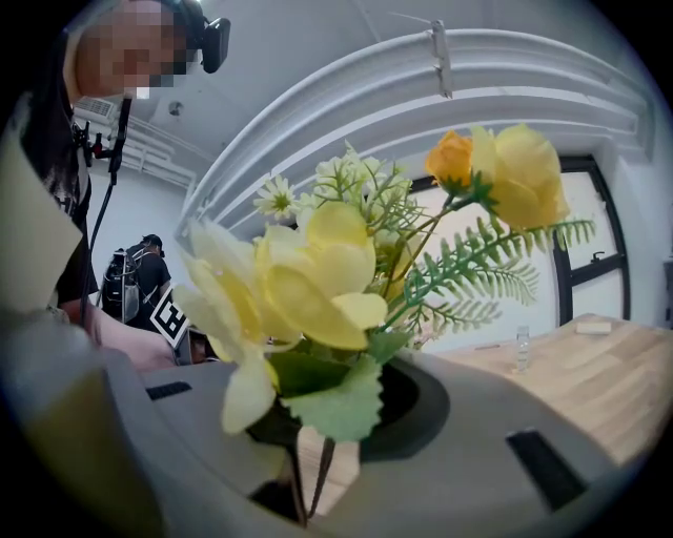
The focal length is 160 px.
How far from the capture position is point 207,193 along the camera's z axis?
106.0 centimetres

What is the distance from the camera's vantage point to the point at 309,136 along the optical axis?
2.517 feet

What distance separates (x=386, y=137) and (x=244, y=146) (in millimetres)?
881

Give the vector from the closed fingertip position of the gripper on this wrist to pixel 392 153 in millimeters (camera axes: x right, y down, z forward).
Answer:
(328, -710, 684)

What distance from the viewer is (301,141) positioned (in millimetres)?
797

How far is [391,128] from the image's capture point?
760 mm

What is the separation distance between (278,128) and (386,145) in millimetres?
650

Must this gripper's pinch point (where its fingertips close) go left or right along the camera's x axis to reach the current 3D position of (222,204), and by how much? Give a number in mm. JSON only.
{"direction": "left", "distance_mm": 1073}

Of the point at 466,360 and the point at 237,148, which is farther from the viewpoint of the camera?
the point at 237,148

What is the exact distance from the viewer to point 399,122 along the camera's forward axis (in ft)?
2.347

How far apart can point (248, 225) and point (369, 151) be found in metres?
1.379

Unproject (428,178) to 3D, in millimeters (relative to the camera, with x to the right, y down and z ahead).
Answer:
(629, -611, 935)

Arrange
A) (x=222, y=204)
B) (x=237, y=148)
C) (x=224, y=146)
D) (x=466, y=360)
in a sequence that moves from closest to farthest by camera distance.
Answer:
(x=466, y=360)
(x=237, y=148)
(x=222, y=204)
(x=224, y=146)

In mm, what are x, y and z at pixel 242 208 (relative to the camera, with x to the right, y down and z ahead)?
(-957, -573, 1399)

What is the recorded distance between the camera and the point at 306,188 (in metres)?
1.099

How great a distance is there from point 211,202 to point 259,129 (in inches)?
37.03

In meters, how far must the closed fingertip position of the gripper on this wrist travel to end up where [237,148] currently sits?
1.170

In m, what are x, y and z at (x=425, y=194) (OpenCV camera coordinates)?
(0.629, -0.511, 1.005)

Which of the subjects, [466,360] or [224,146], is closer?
[466,360]

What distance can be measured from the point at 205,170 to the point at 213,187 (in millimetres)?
1087

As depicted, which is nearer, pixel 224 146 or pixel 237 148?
pixel 237 148

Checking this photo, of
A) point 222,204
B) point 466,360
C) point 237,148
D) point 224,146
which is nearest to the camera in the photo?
point 466,360

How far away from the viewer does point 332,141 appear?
85.0cm

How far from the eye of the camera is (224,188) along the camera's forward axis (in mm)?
1078

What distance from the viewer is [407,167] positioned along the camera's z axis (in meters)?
0.839

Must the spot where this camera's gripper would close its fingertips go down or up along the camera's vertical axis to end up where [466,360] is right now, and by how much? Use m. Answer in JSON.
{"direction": "down", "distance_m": 0.327}

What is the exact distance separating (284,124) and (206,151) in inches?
73.73
